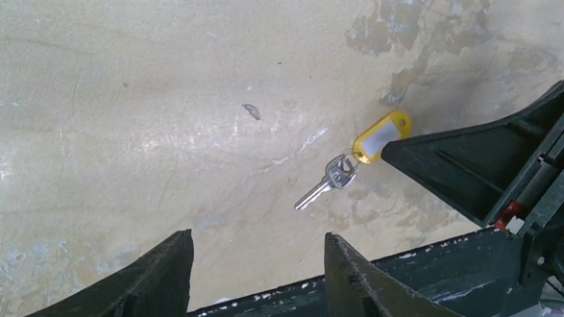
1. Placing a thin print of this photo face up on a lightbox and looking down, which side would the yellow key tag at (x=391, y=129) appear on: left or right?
Right.
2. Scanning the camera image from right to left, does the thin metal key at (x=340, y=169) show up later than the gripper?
No.
